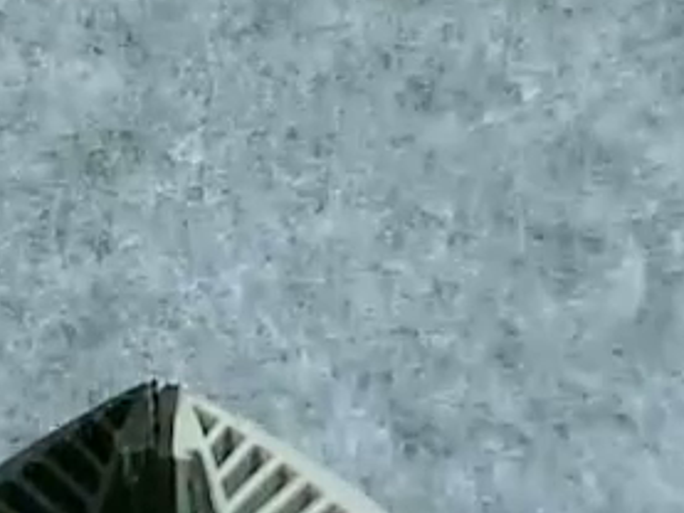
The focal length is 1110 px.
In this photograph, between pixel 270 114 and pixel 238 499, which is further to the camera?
pixel 270 114

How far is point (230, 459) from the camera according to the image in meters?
0.111

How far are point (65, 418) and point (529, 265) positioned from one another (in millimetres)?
58

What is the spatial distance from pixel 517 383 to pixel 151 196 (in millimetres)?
48

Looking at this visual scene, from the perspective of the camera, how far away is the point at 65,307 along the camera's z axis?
0.433 feet

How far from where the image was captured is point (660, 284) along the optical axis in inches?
5.13

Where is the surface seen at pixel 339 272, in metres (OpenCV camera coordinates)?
(0.000, 0.002, 0.131)

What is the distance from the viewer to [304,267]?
5.18 inches

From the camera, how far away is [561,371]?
0.427 feet

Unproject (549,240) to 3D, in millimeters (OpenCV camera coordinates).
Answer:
(24, -2, 131)

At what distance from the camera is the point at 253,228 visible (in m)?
0.132

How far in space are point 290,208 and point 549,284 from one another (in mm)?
31

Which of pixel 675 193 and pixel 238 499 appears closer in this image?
pixel 238 499

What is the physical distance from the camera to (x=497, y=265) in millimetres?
131

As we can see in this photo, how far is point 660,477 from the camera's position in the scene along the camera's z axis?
0.423 ft

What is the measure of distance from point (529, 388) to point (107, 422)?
48 mm

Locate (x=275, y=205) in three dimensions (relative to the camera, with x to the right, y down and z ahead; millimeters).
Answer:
(-8, -6, 132)

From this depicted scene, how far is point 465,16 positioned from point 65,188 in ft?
0.170

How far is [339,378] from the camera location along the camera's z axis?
131mm

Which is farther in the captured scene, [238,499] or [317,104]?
[317,104]

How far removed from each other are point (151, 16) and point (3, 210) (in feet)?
0.098
